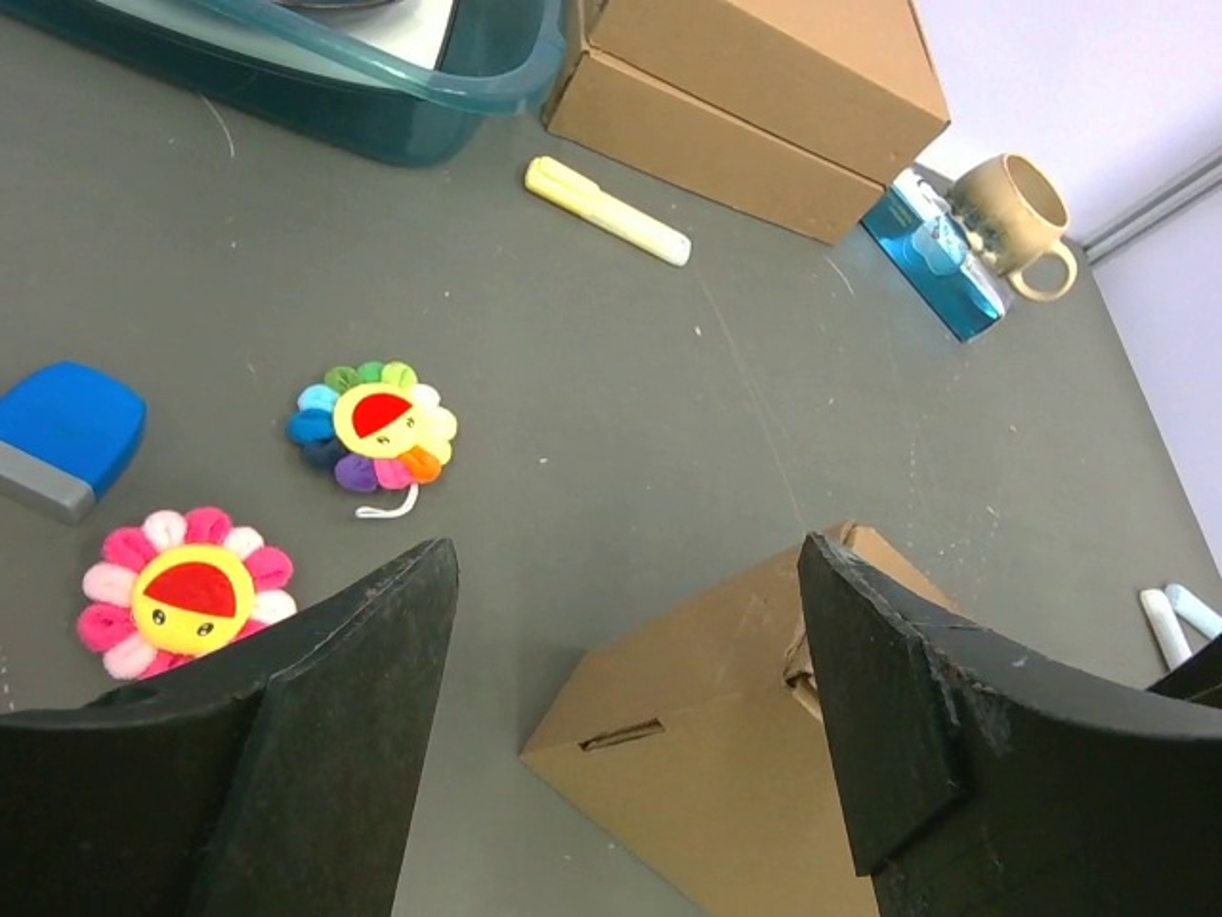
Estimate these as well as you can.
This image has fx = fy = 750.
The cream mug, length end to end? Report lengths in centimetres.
13.8 centimetres
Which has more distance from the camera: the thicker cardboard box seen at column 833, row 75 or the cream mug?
The cream mug
